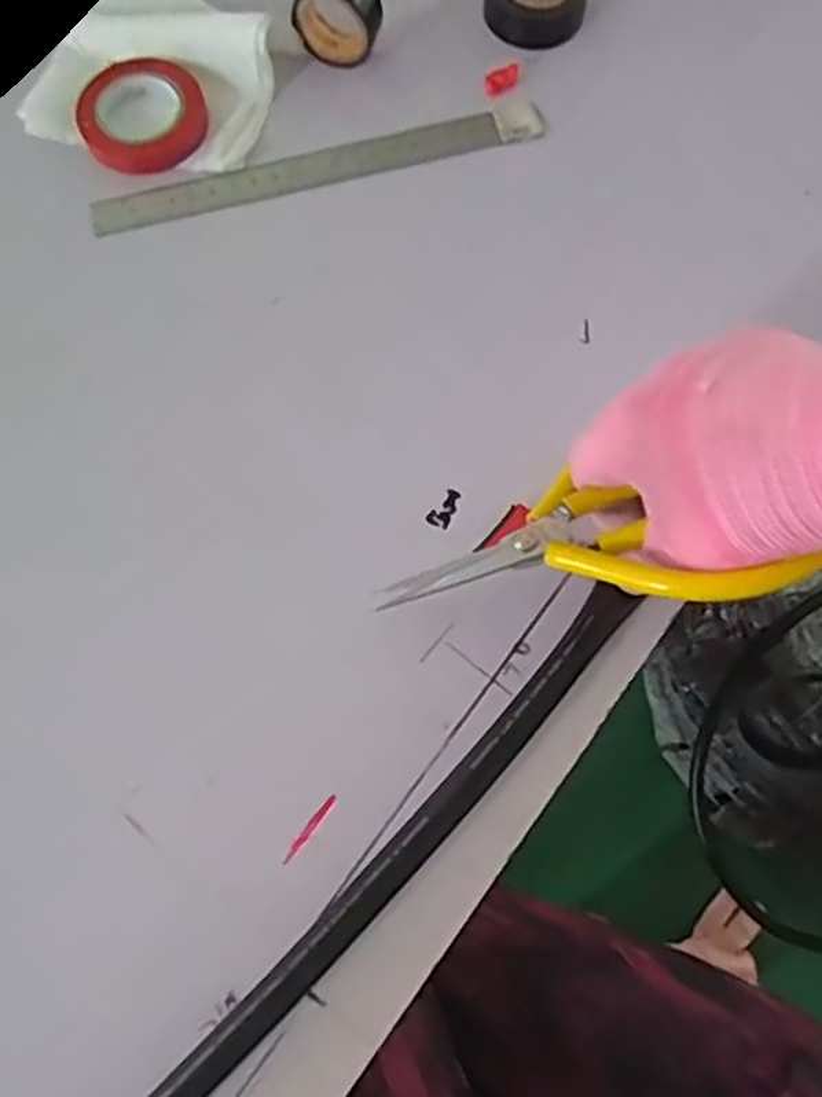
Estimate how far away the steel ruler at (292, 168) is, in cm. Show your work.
Opposite edges: (91, 217), (542, 113)
Real span ≈ 22.3 cm
Span in pixels = sqrt((542 - 91)^2 + (217 - 113)^2) = 463 px
Focal length ≈ 830 px
Depth = focal length * real span / span in pixels = 830 * 22.3 / 463 = 40.0 cm
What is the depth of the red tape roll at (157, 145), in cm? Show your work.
Opposite edges: (74, 116), (209, 116)
Real span ≈ 6.5 cm
Span in pixels = 209 - 74 = 135 px
Depth = focal length * real span / span in pixels = 830 * 6.5 / 135 = 40.0 cm
